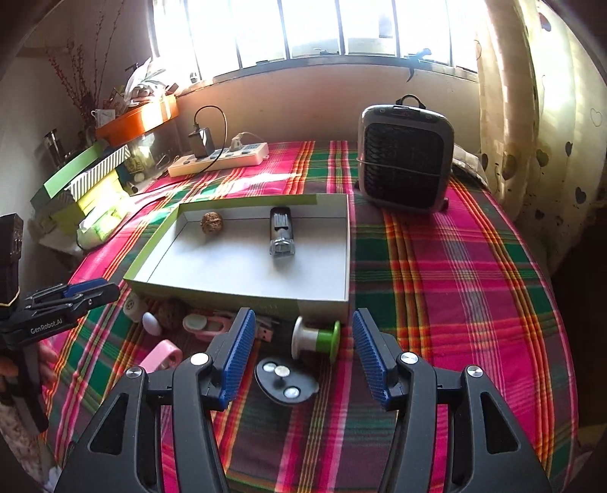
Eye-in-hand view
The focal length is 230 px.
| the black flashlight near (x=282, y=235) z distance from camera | 24.4 cm |
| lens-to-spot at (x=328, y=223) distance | 28.0 cm |
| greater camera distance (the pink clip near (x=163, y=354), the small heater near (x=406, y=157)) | The small heater |
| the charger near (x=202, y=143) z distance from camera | 45.3 cm |
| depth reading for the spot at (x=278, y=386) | 13.8 cm |
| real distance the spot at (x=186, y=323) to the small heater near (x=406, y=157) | 28.0 cm |
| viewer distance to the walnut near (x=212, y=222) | 27.6 cm |
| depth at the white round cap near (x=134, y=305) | 20.1 cm |
